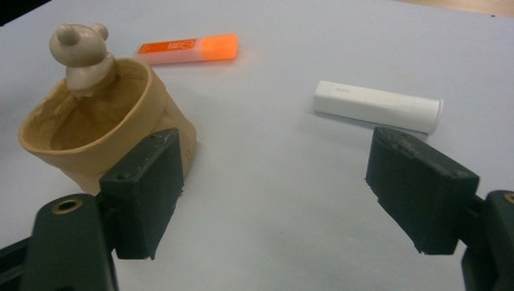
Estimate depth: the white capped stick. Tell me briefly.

The z-distance from the camera to the white capped stick is 19.3 cm.

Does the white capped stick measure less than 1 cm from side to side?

nope

